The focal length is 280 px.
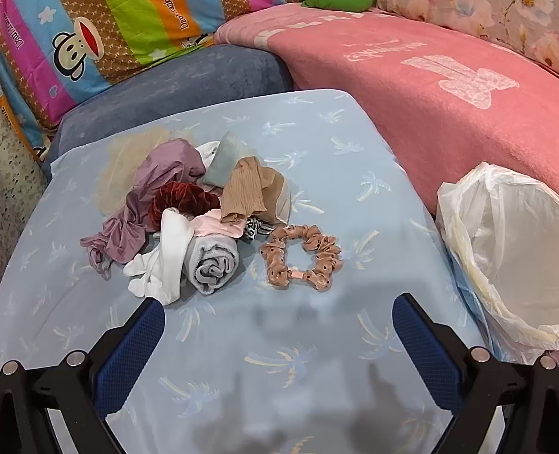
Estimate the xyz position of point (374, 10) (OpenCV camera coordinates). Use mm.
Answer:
(440, -993, 944)

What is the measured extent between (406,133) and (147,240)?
0.475m

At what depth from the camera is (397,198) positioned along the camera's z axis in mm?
306

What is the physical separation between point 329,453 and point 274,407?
0.060 m

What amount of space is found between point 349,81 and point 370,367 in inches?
21.45

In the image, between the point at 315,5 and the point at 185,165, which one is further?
the point at 315,5

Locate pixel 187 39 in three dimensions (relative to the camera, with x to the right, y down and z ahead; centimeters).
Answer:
(-36.2, -73.3, 87.5)

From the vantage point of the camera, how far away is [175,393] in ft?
0.653

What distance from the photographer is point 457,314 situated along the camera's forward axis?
209mm

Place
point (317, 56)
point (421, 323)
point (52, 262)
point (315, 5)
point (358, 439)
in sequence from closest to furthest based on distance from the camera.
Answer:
point (421, 323) < point (358, 439) < point (52, 262) < point (317, 56) < point (315, 5)

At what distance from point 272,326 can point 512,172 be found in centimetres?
36.8

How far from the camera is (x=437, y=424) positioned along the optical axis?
154 millimetres

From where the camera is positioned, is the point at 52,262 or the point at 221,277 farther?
the point at 52,262

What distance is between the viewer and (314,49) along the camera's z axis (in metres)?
0.588

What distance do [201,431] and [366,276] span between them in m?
0.202

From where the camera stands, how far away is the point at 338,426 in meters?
0.172

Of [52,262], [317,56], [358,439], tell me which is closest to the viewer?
[358,439]

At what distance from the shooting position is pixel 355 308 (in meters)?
0.233

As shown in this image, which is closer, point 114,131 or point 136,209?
point 136,209

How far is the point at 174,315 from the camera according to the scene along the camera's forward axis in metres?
0.248

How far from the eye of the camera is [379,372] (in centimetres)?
19.4

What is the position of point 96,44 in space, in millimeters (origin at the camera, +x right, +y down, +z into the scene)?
(-628, -618, 648)

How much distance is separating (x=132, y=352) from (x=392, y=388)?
19.3cm
